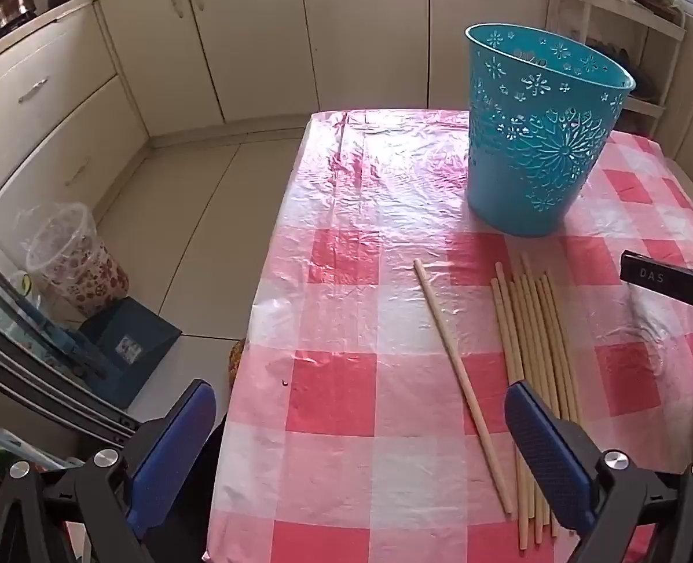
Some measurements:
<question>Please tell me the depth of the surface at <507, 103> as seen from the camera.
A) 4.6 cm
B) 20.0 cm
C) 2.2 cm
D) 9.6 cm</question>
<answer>B)</answer>
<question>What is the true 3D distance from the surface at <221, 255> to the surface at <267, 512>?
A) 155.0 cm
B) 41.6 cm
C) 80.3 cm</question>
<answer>C)</answer>
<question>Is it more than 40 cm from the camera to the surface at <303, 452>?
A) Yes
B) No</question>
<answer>B)</answer>
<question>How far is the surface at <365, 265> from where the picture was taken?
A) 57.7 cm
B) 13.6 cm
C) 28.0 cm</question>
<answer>C)</answer>
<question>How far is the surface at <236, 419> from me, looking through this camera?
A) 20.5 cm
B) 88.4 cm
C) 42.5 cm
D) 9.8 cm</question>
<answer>A)</answer>
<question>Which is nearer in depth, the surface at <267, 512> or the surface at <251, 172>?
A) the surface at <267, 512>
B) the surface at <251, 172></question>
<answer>A)</answer>
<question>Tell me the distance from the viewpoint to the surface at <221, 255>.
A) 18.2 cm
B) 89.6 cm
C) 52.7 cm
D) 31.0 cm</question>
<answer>B)</answer>
